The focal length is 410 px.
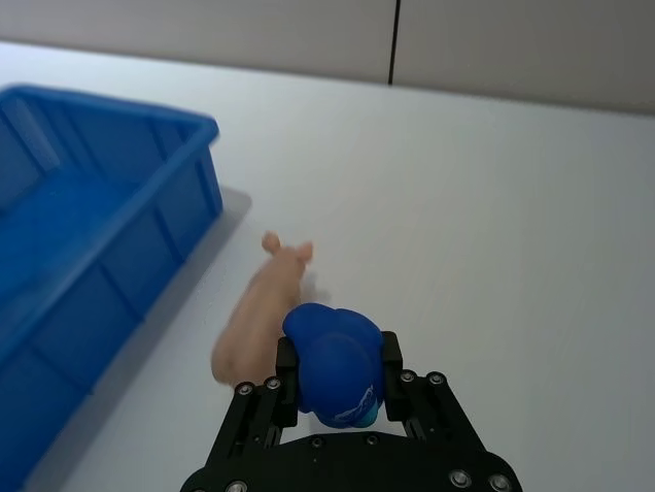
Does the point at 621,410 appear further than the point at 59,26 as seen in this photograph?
No

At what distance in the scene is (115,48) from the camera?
19.90 inches

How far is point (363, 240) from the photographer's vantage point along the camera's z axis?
0.956ft

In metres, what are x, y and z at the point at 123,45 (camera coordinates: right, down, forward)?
(-0.254, -0.249, 0.500)

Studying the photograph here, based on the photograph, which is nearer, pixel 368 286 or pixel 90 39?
pixel 368 286

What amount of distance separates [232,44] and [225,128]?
0.454 feet

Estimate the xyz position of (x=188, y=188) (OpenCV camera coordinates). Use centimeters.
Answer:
(-8.9, -3.7, 26.0)

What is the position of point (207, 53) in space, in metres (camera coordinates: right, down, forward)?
(-0.143, -0.229, 0.479)

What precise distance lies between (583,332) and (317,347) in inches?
6.97

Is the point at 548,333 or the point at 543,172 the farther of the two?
the point at 543,172

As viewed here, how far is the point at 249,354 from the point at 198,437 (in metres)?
0.06

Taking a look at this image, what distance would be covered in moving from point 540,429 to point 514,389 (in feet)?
0.07

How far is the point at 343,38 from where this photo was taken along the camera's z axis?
0.42 metres

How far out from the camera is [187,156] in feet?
0.79

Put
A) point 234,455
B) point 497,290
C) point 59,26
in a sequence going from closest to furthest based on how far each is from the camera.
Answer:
1. point 234,455
2. point 497,290
3. point 59,26

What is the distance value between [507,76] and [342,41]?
0.17 m

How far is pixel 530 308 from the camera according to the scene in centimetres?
25.1

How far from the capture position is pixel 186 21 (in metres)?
0.46

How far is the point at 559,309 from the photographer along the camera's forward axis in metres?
0.25

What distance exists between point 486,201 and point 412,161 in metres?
0.07

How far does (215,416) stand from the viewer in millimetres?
210

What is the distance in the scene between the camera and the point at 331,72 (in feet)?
1.49

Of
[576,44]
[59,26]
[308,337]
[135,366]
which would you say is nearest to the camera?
[308,337]
